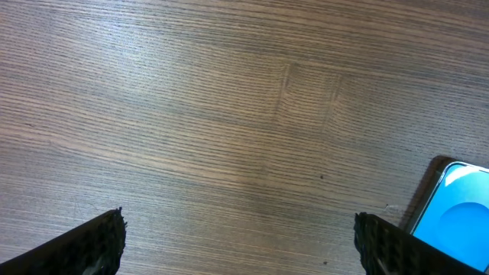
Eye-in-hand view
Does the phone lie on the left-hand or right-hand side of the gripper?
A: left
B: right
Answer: B
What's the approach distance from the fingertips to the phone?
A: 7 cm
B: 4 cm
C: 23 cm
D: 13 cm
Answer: A
